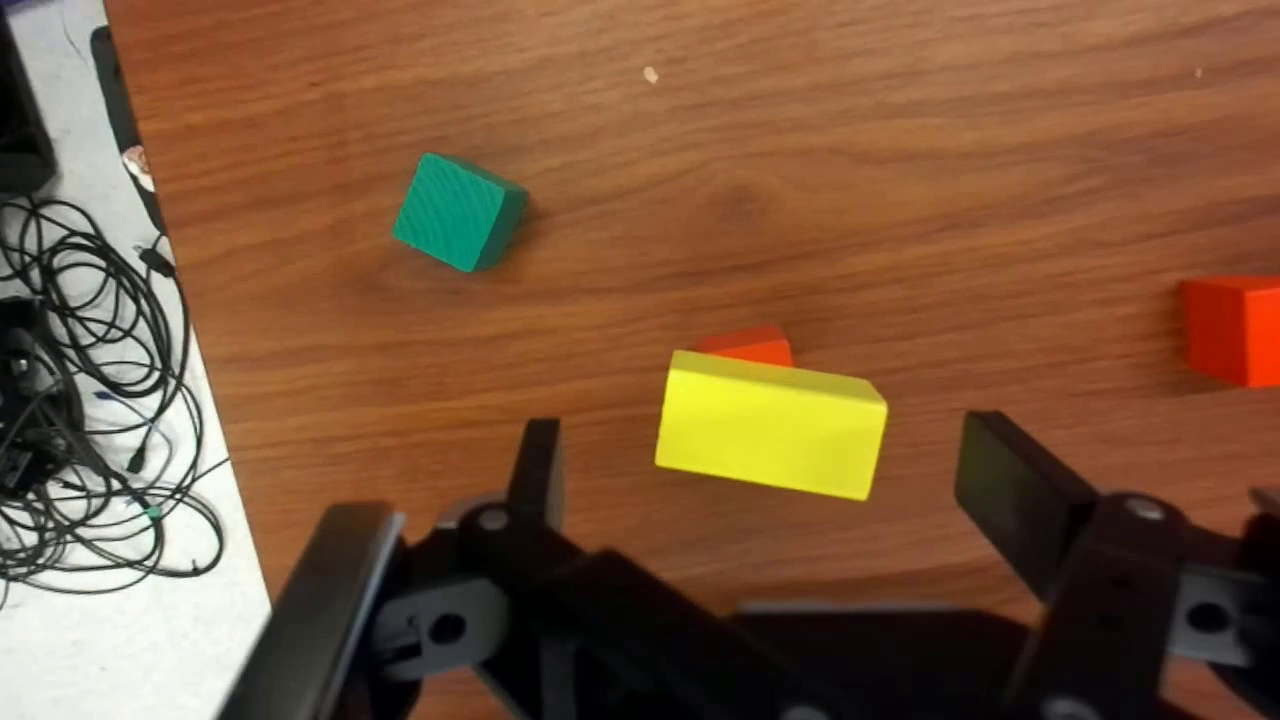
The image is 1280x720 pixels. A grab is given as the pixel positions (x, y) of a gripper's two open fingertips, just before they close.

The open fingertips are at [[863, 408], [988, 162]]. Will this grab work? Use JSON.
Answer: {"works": false, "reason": "finger_hits_object"}

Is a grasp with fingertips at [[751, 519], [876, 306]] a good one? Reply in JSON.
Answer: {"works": true}

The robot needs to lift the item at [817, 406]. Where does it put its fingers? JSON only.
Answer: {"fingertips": [[753, 487], [773, 324]]}

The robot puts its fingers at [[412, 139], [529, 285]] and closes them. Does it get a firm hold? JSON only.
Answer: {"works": true}

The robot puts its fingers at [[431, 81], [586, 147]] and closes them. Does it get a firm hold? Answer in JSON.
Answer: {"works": false, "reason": "misses"}

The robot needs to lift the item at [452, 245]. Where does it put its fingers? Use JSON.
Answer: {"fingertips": [[406, 179], [539, 244]]}

